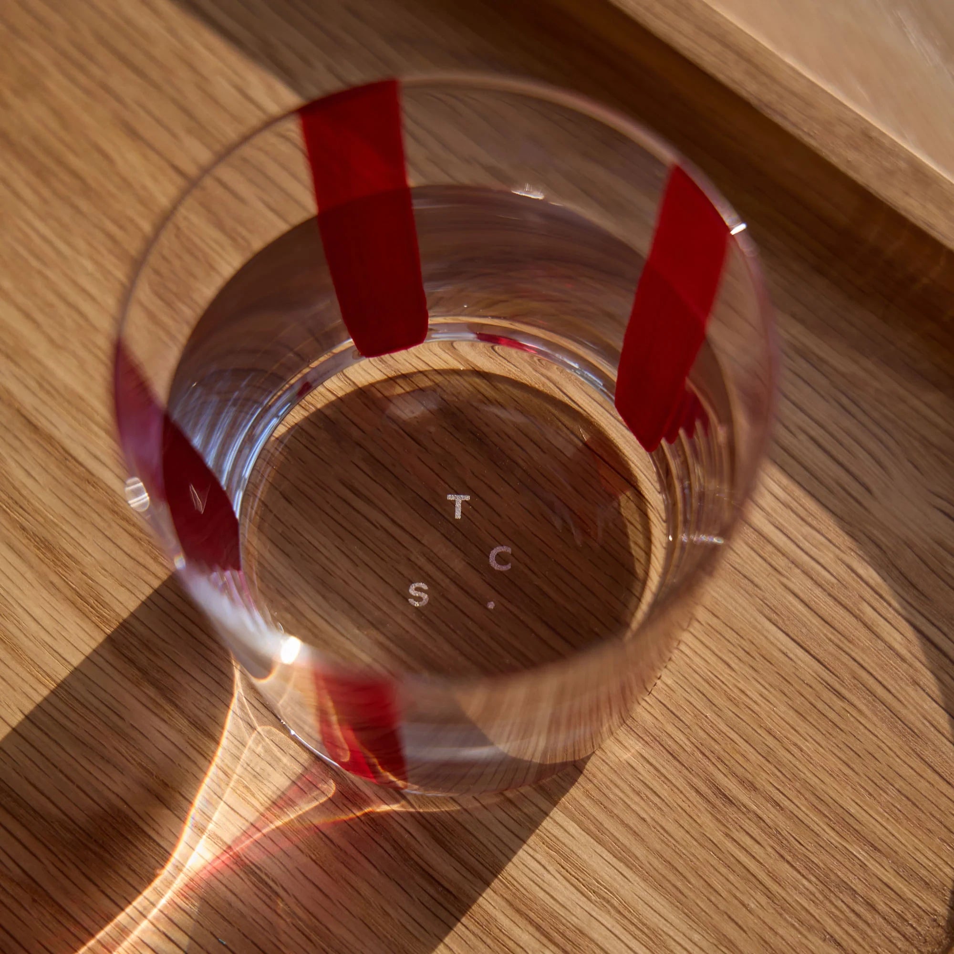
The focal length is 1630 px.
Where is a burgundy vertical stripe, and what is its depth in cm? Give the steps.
Pixel: (670, 311)
Edges: (642, 444), (695, 185)
Size in the image = sqrt((695 - 642)^2 + (444 - 185)^2) = 264 px
True size: about 3.5 cm
Depth = focal length * true size / size in the image = 1630 * 3.5 / 264 = 21.6 cm
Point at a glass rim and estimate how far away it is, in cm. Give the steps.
Pixel: (611, 123)
Edges: (330, 89), (750, 495)
Size in the image = sqrt((750 - 330)^2 + (495 - 89)^2) = 584 px
True size: about 7.0 cm
Depth = focal length * true size / size in the image = 1630 * 7.0 / 584 = 19.5 cm
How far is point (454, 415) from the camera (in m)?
0.229
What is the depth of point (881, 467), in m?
0.222
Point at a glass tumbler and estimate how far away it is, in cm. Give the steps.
Pixel: (446, 419)
Edges: (440, 791), (452, 75)
Size in the image = sqrt((452 - 440)^2 + (791 - 75)^2) = 716 px
True size: about 9.7 cm
Depth = focal length * true size / size in the image = 1630 * 9.7 / 716 = 22.1 cm
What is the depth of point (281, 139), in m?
0.207
